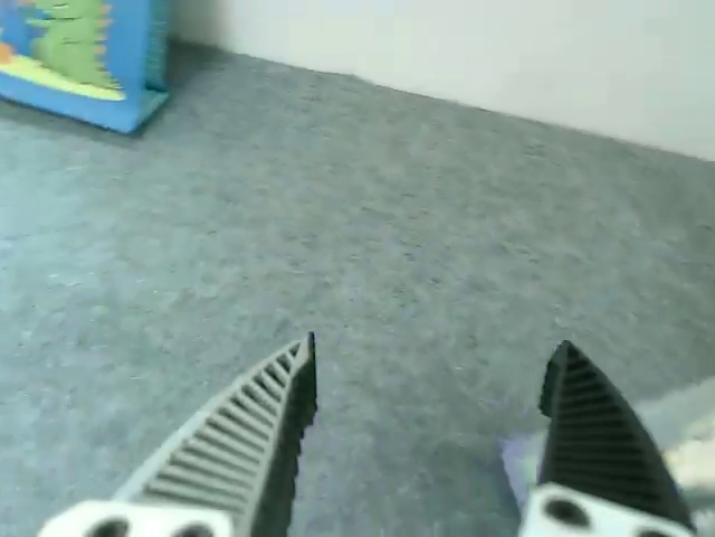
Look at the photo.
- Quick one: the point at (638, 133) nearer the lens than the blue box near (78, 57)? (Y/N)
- N.
